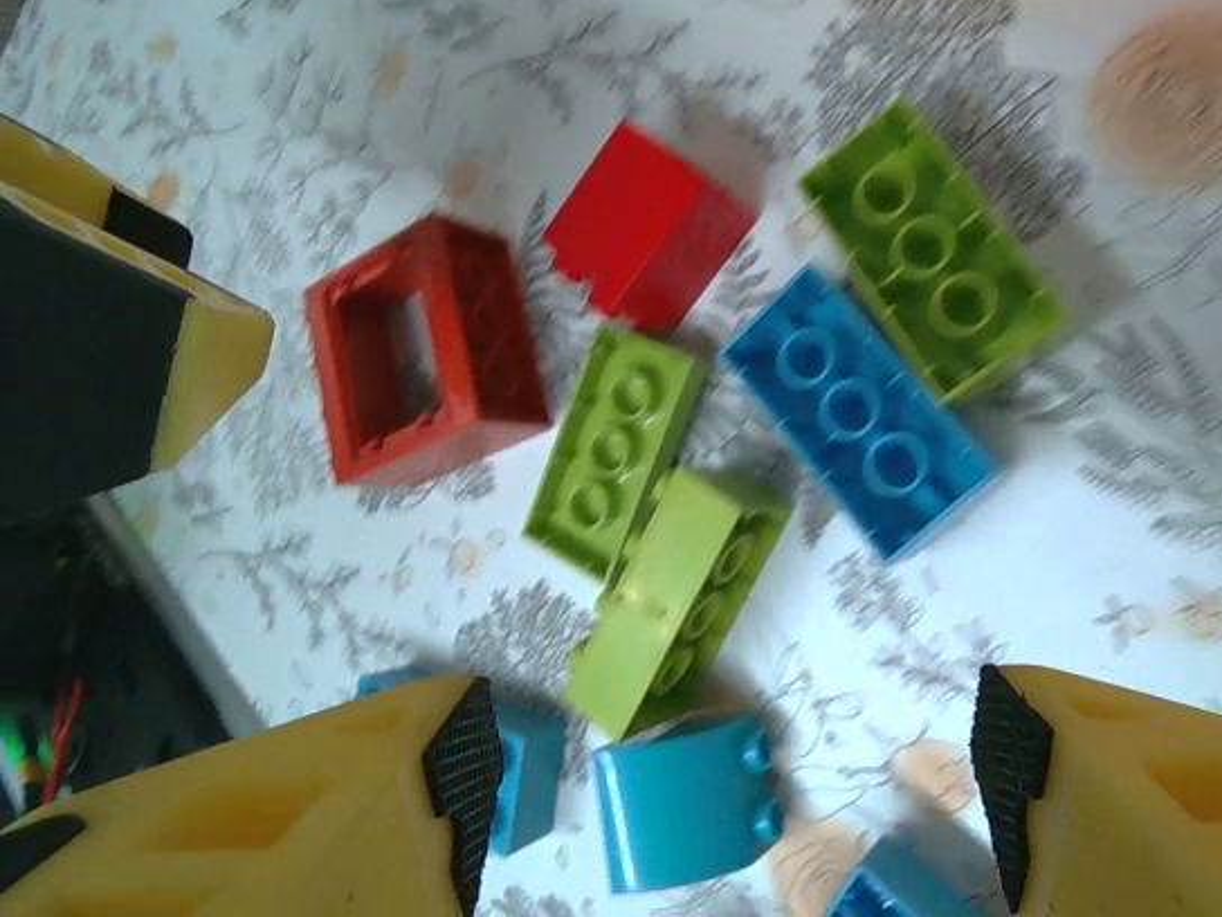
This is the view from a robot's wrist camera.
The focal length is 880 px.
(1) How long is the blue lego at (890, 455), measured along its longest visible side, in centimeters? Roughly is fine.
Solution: around 6 centimetres
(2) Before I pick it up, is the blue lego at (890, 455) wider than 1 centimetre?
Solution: yep
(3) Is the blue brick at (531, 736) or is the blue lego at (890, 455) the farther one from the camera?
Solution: the blue brick
